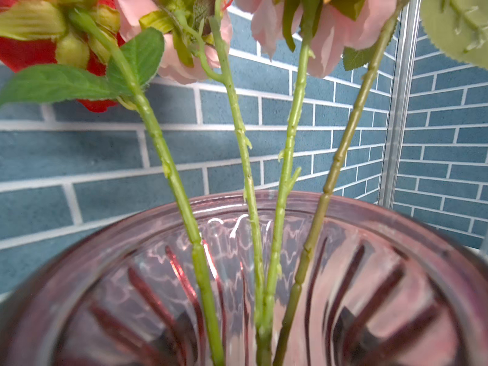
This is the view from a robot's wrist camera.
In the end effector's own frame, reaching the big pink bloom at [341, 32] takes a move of 3.6cm right, 10.9cm up and 5.5cm forward.
